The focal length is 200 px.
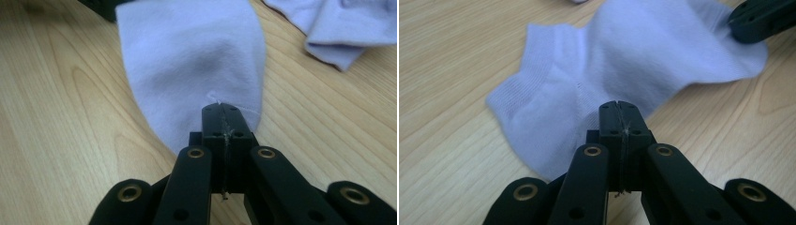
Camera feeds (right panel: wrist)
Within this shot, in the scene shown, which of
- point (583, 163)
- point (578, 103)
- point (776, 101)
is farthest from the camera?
point (776, 101)

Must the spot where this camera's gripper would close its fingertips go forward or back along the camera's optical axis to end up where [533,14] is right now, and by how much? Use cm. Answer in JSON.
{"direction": "forward", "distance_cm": 3.3}

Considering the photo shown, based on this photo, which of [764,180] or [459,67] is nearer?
[764,180]

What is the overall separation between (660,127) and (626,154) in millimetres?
46

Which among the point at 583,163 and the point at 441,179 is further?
the point at 441,179

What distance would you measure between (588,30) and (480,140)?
9.4 centimetres

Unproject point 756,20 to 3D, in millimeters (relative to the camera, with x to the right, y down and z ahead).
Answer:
(96, -56, 122)

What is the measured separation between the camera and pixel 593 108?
0.328ft

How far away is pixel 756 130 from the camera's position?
11.6 centimetres

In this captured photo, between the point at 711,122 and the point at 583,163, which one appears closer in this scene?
the point at 583,163

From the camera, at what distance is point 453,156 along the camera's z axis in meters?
0.105

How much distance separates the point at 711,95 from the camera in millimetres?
125

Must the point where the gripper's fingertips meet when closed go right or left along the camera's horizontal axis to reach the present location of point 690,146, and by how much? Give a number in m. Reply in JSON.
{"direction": "right", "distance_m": 0.042}

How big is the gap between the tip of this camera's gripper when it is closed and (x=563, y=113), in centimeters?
3.1

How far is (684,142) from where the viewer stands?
112 millimetres

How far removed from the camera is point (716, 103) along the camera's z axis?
0.122 metres

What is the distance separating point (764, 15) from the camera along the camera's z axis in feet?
0.388

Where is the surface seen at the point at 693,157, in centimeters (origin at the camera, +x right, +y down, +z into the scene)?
(5.2, 2.4, 10.9)

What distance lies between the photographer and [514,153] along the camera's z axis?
0.107 meters

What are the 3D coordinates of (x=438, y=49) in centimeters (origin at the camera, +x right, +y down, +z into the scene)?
(-10.4, -4.1, 13.1)

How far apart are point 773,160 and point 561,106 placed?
11.8cm

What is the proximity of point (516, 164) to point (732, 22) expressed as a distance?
0.151m

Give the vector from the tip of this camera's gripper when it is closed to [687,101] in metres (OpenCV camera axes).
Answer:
(0.045, -0.014, 0.009)

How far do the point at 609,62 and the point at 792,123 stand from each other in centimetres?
11.4

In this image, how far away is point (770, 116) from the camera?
0.120 m

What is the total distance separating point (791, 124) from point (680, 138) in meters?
0.069

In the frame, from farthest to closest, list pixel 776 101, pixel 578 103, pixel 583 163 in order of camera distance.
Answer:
1. pixel 776 101
2. pixel 578 103
3. pixel 583 163
